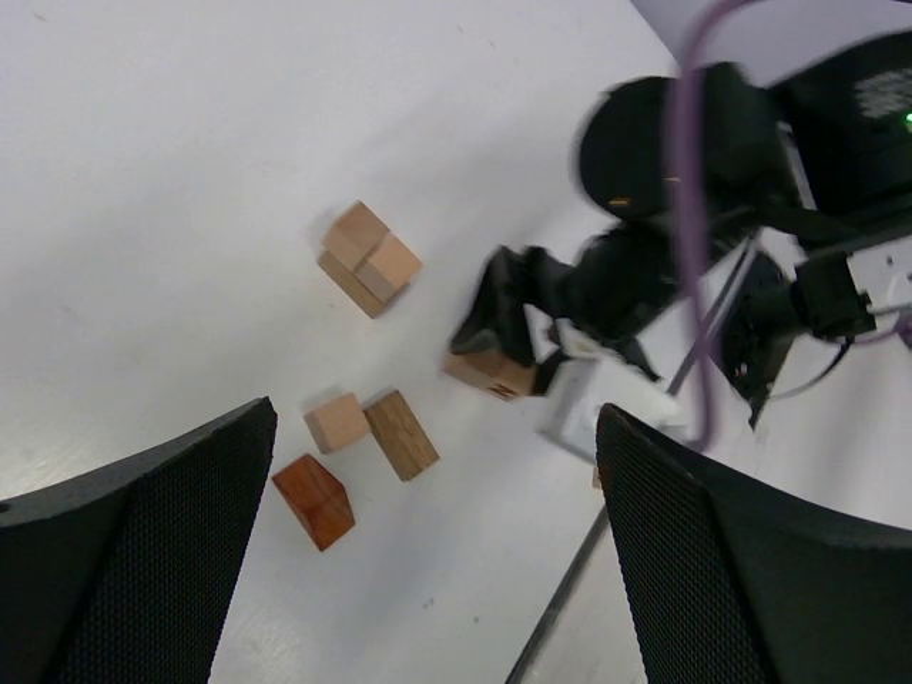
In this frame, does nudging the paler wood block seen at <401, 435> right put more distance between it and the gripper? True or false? False
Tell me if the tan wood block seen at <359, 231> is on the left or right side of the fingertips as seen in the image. Left
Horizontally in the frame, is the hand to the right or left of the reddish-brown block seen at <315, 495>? Right
